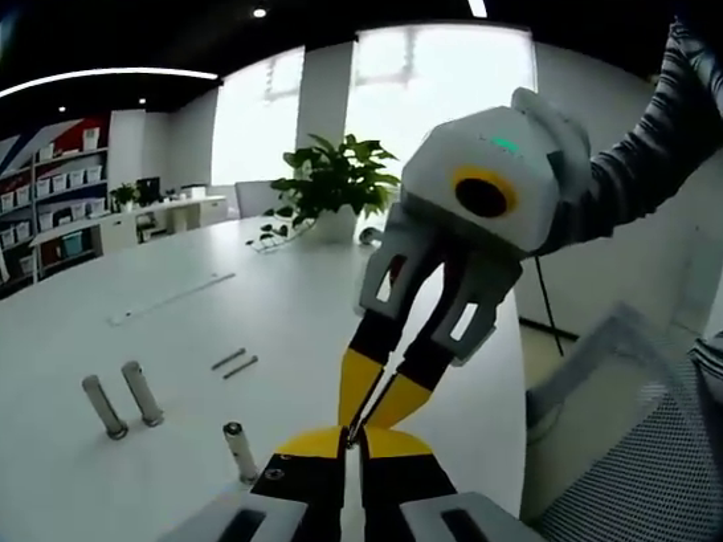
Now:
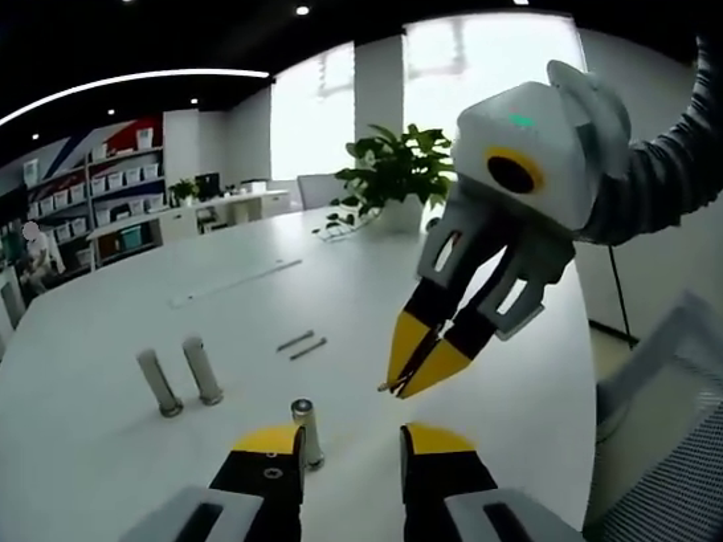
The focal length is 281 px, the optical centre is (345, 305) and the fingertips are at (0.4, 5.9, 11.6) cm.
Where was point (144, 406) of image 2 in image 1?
[91, 430]
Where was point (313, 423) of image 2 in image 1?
[245, 445]
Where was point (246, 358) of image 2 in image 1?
[184, 378]
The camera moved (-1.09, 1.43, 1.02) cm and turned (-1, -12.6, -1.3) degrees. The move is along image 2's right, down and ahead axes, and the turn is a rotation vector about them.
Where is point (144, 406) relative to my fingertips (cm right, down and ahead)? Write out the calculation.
Same point in image 1: (91, 430)
Lens distortion: too large to triangulate
Depth by eye ≈ 21.7 cm
Right of the camera ≈ -20.3 cm
Down from the camera ≈ 10.2 cm
From the fingertips = (right, down, depth) - fingertips = (-20.3, 10.2, 21.7) - (0.4, 5.9, 11.6) = (-20.7, 4.3, 10.1) cm
Between the fingers? no
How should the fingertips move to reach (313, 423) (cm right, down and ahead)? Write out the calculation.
Same point in image 1: (245, 445)
Lens distortion: too large to triangulate
Depth by eye ≈ 16.2 cm
Right of the camera ≈ -2.0 cm
Down from the camera ≈ 7.3 cm
From the fingertips = (right, down, depth) - fingertips = (-2.0, 7.3, 16.2) - (0.4, 5.9, 11.6) = (-2.4, 1.4, 4.6) cm
Between the fingers? no
